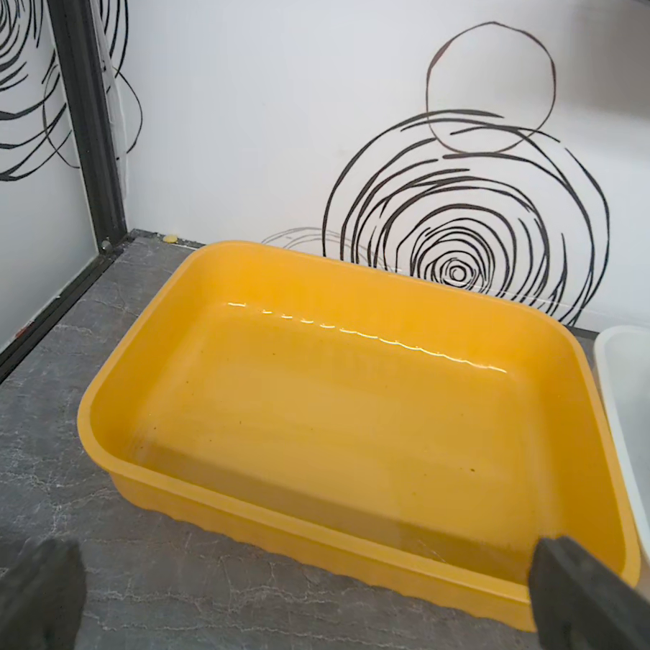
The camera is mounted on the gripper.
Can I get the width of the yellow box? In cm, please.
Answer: 24.4cm
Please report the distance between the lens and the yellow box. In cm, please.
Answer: 31.7cm
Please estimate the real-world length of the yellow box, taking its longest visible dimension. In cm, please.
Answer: 35.2cm
